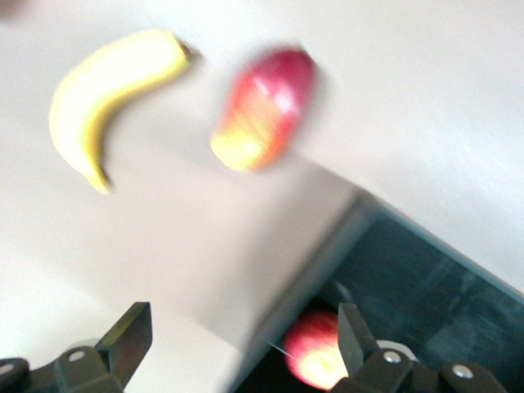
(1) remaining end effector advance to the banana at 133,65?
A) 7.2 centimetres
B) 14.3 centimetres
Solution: B
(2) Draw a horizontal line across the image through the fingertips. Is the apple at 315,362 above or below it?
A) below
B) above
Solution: A
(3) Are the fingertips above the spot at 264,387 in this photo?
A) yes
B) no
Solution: A
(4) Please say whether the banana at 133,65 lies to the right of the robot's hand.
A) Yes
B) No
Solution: B
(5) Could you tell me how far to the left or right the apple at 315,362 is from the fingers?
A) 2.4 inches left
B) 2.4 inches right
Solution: B
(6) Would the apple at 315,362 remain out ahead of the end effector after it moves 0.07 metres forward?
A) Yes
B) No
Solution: A
